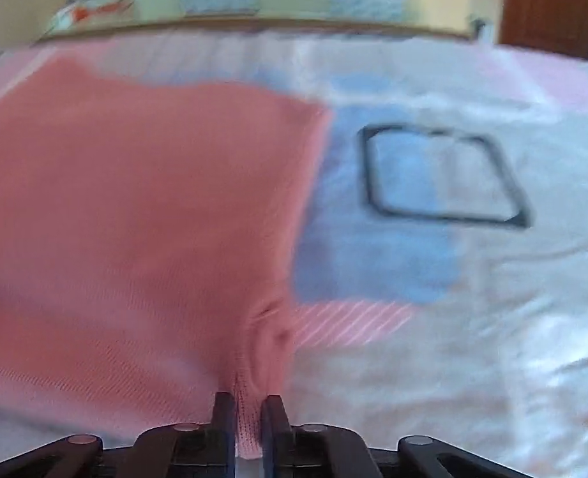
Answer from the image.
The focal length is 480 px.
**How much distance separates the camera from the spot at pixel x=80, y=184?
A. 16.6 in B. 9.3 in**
B. 9.3 in

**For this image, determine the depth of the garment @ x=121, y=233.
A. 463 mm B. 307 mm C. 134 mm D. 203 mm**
D. 203 mm

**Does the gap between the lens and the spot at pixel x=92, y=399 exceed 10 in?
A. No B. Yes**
A. No

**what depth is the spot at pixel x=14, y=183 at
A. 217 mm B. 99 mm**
A. 217 mm

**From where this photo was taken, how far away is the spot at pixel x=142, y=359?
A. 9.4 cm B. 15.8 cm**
B. 15.8 cm

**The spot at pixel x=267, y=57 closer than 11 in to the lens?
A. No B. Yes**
A. No

